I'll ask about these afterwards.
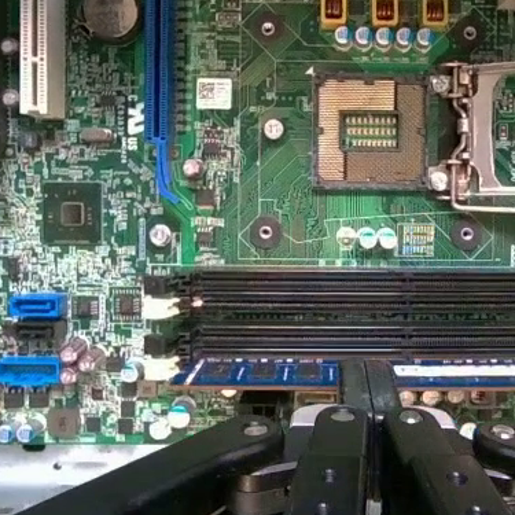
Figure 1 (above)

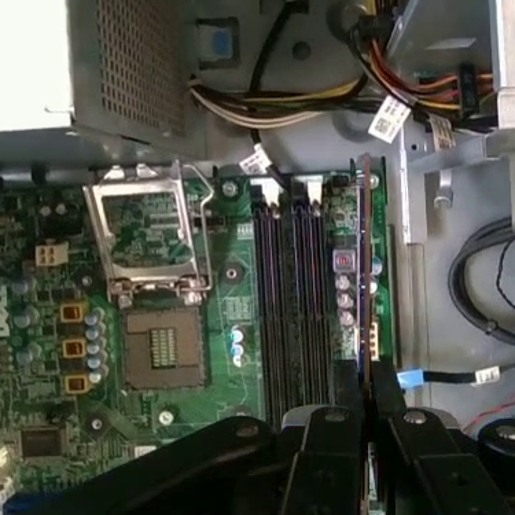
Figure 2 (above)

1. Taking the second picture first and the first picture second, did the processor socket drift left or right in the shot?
right
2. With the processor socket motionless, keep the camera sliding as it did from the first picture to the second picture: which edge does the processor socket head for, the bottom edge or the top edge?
the bottom edge
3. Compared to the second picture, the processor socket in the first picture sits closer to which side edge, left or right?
right
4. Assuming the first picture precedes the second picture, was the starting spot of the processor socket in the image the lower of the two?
no
